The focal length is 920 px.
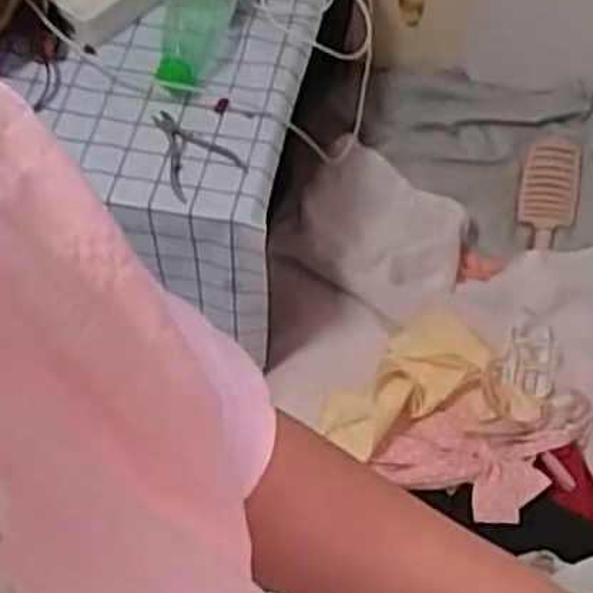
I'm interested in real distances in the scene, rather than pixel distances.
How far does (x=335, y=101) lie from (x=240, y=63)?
0.863ft

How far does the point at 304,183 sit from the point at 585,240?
0.361m

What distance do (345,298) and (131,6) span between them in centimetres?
38.5

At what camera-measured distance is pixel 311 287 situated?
1.113 meters

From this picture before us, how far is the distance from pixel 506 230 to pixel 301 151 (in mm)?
297

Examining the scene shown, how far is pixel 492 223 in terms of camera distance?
1.211m

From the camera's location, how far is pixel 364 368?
3.376 feet

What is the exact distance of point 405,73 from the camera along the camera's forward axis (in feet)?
3.967

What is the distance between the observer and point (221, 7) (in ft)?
3.215

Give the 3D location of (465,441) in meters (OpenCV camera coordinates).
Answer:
(0.182, 0.156, 0.978)

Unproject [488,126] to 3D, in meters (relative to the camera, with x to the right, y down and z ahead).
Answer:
(0.248, -0.216, 1.223)

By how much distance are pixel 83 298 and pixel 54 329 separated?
0.016m

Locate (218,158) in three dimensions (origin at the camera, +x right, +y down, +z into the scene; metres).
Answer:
(-0.073, -0.127, 0.894)

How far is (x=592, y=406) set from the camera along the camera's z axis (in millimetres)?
1008

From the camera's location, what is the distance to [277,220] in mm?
1205

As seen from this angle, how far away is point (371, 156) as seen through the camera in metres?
1.150

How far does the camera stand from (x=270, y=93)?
942 mm
